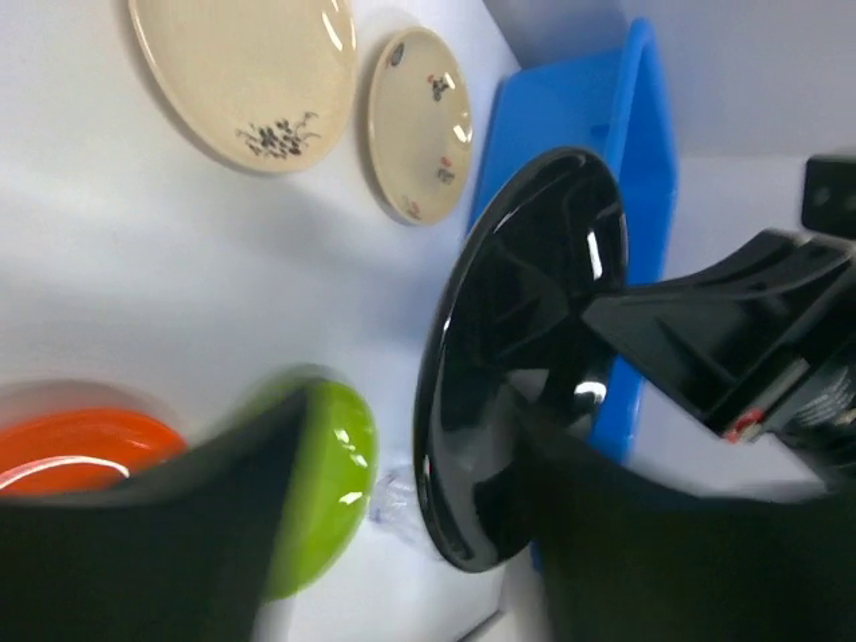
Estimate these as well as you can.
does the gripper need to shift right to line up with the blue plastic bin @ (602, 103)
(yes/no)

yes

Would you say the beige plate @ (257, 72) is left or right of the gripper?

Left, as far as I can tell.

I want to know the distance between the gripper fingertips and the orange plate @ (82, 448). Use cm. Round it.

My estimate: 17 cm.

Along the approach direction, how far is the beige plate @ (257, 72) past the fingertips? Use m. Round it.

That'd be 0.22 m.

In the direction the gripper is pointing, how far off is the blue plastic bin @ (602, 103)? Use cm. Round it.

I'd say 37 cm.

